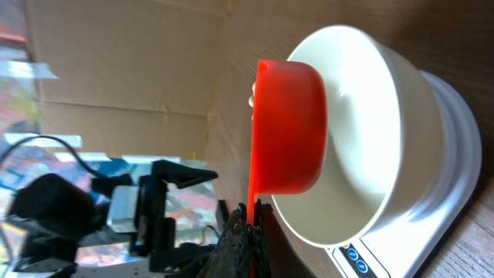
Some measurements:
**Question:** How wide should I open the fingers to get around the scoop at (x=290, y=110)? Roughly is fine. Tell me briefly.
**Answer:** Approximately 3 centimeters.

**Question:** Could you tell me how far apart the scale at (x=390, y=252) and the scoop at (x=290, y=110) really are? Roughly is fine. Tell me briefly.
**Answer:** approx 20 centimeters

**Question:** Give me a length estimate for the scoop at (x=290, y=110). Roughly is fine. Tell me briefly.
**Answer:** 5 centimeters end to end.

**Question:** nearer the camera? the scoop at (x=290, y=110) or the scale at (x=390, y=252)
Answer in a sentence.
**Answer:** The scoop sits closer.

